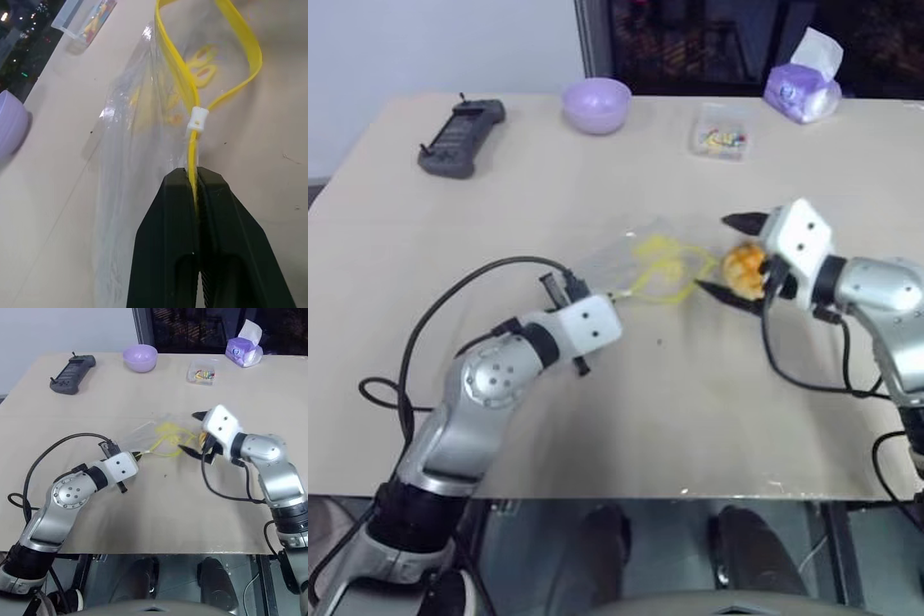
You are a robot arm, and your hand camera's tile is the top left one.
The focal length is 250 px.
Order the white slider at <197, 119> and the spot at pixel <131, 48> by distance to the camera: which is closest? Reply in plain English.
The white slider at <197, 119>, it seems.
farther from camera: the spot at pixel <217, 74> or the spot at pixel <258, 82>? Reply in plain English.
Looks like the spot at pixel <217, 74>.
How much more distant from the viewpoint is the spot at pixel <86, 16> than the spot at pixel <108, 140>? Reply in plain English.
The spot at pixel <86, 16> is farther by 21.0cm.
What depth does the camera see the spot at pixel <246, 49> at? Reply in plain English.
Depth: 16.1cm.
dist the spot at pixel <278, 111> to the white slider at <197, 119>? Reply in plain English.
Close to 5.1cm.
